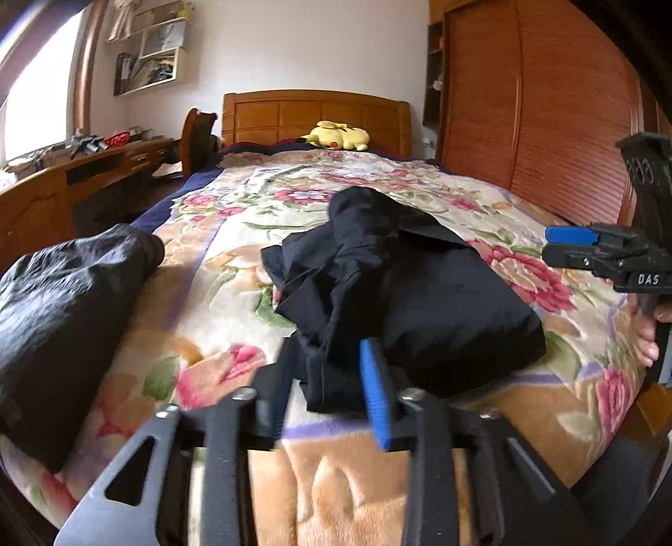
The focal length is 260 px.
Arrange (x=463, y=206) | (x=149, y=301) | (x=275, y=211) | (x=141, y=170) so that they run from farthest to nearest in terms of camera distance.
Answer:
(x=141, y=170) > (x=463, y=206) > (x=275, y=211) > (x=149, y=301)

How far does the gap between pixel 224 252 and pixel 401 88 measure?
195.6 centimetres

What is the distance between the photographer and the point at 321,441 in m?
0.139

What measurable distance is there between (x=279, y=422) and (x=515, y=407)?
19.5cm

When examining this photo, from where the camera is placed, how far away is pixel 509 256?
43.3 cm

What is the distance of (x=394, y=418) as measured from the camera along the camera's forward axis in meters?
0.068

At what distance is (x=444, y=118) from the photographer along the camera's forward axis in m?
1.342

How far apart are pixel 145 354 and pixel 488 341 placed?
11.41 inches

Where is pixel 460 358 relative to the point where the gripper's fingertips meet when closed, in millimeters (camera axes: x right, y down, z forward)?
(90, 17, 25)

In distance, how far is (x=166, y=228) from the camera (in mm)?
459

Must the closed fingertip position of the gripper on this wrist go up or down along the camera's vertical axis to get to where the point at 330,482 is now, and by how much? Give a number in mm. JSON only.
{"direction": "down", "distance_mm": 77}

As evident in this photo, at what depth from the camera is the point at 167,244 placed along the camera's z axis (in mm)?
397

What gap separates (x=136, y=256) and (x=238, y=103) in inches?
66.39

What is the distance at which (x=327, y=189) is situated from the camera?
74.3cm

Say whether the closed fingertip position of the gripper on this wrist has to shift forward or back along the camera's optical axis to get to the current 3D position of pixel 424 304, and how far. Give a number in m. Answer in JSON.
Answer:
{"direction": "forward", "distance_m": 0.034}

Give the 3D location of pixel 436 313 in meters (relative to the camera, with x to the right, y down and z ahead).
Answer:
(0.071, 0.021, 0.160)

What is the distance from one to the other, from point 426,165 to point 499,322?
62.00 inches

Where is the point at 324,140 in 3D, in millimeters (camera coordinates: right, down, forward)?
(-25, -868, 1422)

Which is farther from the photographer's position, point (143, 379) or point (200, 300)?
point (200, 300)

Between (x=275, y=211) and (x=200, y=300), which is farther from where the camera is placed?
(x=275, y=211)

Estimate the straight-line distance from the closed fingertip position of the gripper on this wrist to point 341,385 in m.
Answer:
0.020

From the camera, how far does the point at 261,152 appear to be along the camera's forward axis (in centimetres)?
135.9

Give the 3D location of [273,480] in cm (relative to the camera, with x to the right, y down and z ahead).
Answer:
(-3.2, 11.4, 11.5)

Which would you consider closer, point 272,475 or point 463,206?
point 272,475

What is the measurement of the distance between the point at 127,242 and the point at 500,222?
822mm

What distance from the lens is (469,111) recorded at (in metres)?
1.109

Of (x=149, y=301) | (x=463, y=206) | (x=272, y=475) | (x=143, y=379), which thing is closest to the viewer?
(x=272, y=475)
